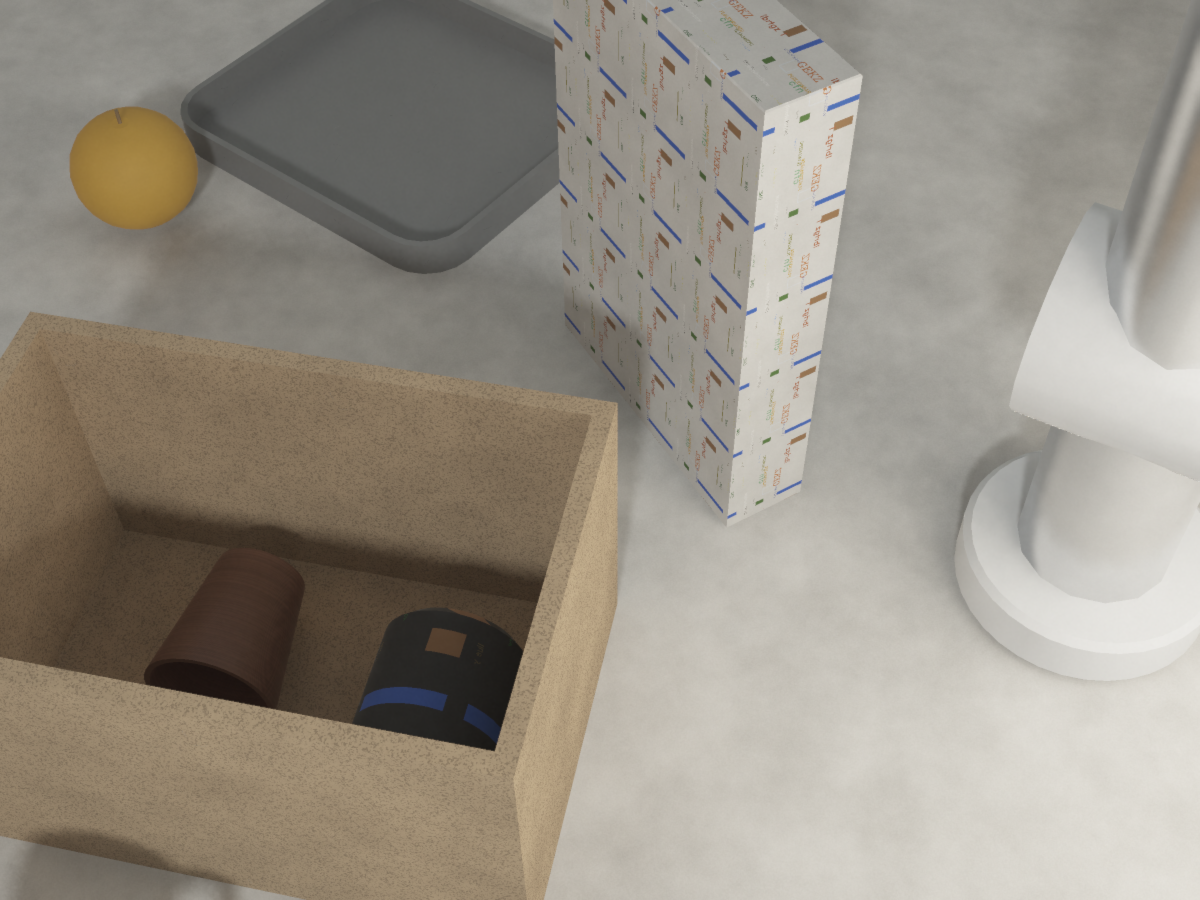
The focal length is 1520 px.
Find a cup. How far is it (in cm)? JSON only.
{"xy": [234, 632], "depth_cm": 76.1}
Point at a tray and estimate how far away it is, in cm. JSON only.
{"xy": [390, 124], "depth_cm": 111.7}
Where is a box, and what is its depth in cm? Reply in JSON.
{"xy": [704, 224], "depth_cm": 74.8}
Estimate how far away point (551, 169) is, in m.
1.06
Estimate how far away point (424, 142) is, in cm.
110.3
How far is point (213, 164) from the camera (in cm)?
109.4
